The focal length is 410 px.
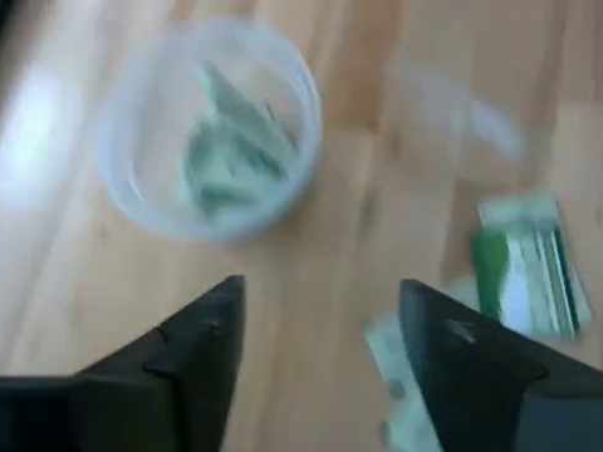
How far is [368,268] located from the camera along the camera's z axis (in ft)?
0.679

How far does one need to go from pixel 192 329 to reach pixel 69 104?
0.837 feet

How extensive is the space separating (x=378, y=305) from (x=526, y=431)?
143mm

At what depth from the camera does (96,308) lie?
0.226 meters

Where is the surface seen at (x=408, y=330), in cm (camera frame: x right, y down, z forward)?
(2.6, 2.6, 10.0)

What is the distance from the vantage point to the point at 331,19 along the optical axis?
248mm

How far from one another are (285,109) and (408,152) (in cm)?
7.5

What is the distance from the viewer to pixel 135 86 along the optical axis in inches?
10.29

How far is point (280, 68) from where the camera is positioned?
7.53 inches

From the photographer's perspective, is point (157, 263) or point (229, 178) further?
point (157, 263)

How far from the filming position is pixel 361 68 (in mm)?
236

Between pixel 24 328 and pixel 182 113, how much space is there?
158 mm

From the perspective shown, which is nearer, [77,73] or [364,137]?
[364,137]

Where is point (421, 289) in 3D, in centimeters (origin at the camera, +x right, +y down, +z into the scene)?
(2.9, 1.5, 9.8)

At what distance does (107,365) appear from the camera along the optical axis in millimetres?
60

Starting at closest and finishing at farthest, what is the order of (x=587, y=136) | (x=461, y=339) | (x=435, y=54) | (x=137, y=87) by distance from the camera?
(x=461, y=339) < (x=587, y=136) < (x=435, y=54) < (x=137, y=87)

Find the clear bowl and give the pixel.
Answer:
[206,143]

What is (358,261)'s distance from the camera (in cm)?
20.8
